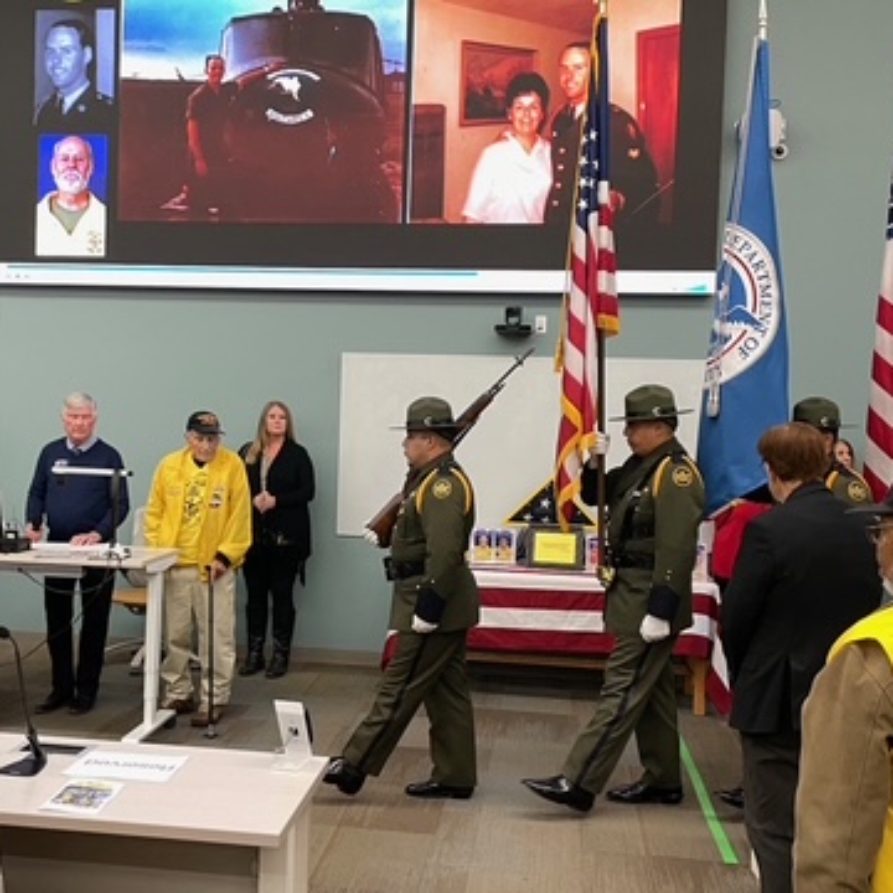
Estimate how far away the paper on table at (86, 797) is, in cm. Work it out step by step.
Edges: (40, 807), (122, 783)
Physical size: about 18.3 cm
Size in pixels = sqrt((122 - 40)^2 + (807 - 783)^2) = 85 px
Focal length: about 1080 px
Distance = focal length * physical size / size in pixels = 1080 * 18.3 / 85 = 232.5 cm
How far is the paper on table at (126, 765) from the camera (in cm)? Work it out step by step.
Edges: (73, 762), (179, 768)
Physical size: about 25.1 cm
Size in pixels = sqrt((179 - 73)^2 + (768 - 762)^2) = 106 px
Distance = focal length * physical size / size in pixels = 1080 * 25.1 / 106 = 255.7 cm
